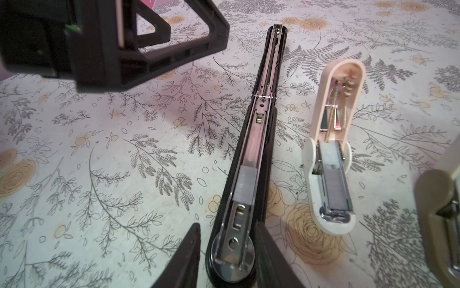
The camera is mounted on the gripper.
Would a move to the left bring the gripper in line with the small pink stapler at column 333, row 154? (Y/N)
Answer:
N
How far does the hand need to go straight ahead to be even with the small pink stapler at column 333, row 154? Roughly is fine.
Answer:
That'd be 4 centimetres.
